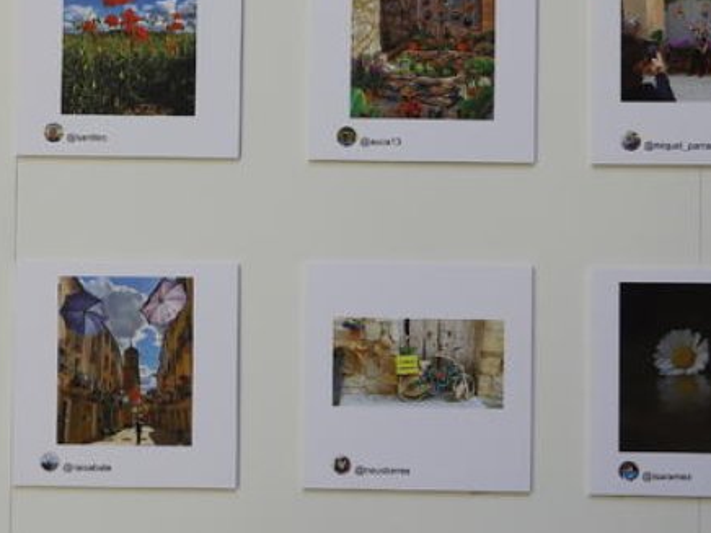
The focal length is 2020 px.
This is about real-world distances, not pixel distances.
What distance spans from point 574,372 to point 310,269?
447mm

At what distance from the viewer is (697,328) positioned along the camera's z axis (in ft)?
10.7

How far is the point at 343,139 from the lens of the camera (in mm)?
3236

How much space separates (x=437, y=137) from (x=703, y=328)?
1.68 feet

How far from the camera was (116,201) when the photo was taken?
10.6 ft

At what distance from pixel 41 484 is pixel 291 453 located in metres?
0.40

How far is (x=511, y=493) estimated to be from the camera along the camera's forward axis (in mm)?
3235

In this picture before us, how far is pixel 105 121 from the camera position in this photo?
10.6ft

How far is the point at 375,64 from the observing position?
10.7 feet

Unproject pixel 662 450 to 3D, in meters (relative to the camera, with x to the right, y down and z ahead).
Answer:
(0.48, 0.29, 3.24)

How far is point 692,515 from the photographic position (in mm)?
3251

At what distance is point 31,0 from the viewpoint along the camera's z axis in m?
3.22

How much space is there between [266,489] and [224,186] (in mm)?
488

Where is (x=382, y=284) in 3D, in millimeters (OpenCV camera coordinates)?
(42, 28, 3233)

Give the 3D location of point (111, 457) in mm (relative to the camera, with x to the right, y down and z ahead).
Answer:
(-386, 304, 3199)

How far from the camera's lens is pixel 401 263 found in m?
3.24

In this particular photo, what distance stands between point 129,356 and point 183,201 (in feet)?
0.86

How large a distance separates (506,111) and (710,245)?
15.1 inches
